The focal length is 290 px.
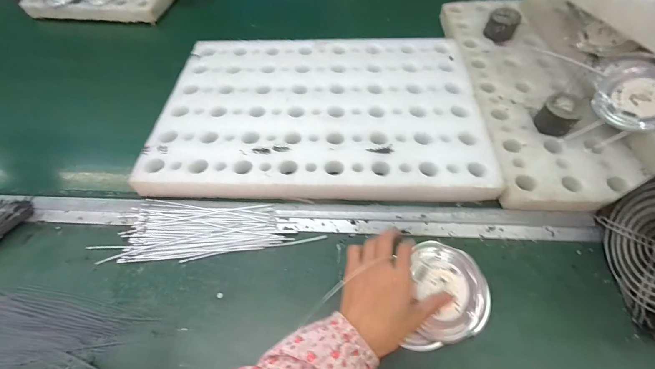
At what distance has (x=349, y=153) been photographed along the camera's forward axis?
1.479 feet

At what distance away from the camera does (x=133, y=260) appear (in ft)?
1.324

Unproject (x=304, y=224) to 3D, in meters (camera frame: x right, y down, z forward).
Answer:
(-0.033, 0.058, 0.423)

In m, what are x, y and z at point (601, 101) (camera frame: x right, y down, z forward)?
(0.419, -0.126, 0.447)

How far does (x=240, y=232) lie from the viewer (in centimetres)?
41.5

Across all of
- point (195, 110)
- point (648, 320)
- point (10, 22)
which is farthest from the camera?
point (10, 22)

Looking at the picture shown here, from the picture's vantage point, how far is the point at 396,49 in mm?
603

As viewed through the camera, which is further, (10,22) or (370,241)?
(10,22)

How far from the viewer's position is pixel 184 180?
43.2 centimetres

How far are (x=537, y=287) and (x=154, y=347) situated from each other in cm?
47.7

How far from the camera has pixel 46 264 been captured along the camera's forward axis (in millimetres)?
414

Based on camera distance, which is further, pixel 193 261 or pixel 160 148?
pixel 160 148

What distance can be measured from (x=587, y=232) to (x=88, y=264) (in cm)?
68.9

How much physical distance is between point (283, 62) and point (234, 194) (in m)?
0.319

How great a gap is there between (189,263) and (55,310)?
0.171 m

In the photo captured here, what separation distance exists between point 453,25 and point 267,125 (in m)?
0.504

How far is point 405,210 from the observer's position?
1.409ft

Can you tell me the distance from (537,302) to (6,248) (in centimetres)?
72.9

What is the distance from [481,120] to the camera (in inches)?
19.03

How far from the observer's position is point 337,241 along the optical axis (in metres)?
0.408

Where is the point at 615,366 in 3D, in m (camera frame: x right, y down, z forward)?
(0.316, 0.199, 0.322)

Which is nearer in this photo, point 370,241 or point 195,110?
point 370,241

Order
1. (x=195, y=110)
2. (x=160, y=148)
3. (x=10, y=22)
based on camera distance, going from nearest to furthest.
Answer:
(x=160, y=148)
(x=195, y=110)
(x=10, y=22)
